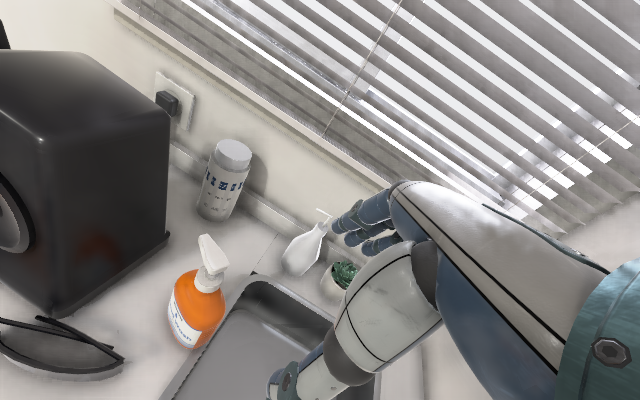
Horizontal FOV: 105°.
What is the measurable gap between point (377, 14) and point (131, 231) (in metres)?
0.437

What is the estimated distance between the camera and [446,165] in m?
0.475

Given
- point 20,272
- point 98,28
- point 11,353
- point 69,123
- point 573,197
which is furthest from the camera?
point 98,28

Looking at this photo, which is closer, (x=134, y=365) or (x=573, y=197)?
(x=134, y=365)

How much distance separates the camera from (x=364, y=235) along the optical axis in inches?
7.67

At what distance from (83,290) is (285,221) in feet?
1.105

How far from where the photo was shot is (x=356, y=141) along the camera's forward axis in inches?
17.27

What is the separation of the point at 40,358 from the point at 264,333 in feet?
1.113

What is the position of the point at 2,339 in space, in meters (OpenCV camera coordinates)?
(-0.353, 0.155, 0.274)

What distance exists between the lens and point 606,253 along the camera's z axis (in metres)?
0.352

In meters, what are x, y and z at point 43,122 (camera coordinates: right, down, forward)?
(-0.223, -0.063, 0.199)

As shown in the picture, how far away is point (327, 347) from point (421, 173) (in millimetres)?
369

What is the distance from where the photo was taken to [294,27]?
0.354 m

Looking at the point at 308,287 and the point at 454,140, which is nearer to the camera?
the point at 454,140

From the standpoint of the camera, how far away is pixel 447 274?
67 millimetres

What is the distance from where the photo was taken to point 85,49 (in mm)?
498

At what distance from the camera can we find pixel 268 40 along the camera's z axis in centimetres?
45.2

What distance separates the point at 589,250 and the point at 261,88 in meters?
0.584

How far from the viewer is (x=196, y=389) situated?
1.374 ft

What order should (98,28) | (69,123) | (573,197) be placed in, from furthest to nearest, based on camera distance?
(98,28)
(573,197)
(69,123)

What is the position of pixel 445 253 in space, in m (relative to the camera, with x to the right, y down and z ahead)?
(0.036, 0.015, 0.071)

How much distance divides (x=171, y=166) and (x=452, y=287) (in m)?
0.628
